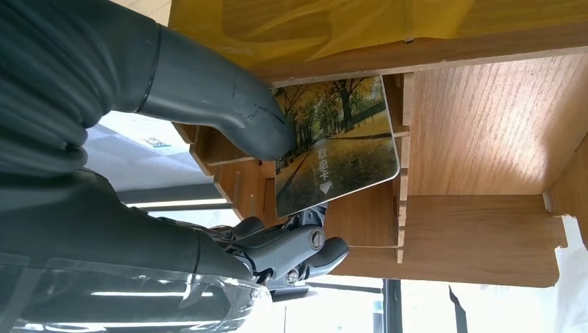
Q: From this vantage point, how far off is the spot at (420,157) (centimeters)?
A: Depth: 21.0 centimeters.
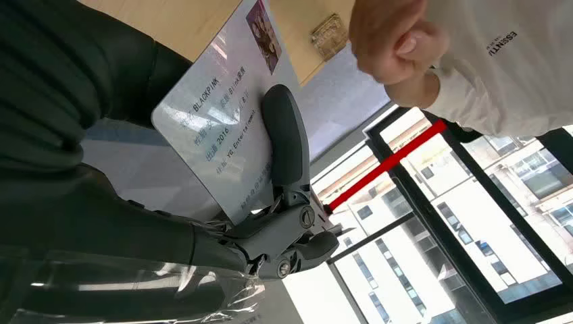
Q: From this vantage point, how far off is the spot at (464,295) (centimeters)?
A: Depth: 316.9 centimeters.
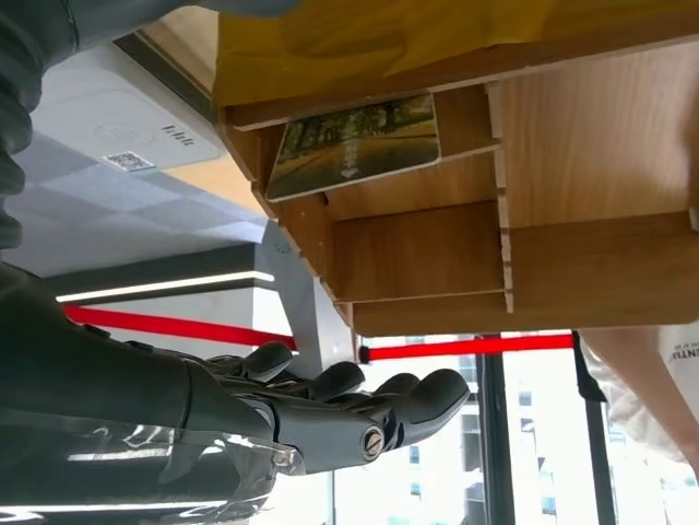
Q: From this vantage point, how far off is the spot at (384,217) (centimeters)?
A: Depth: 26.1 centimeters.
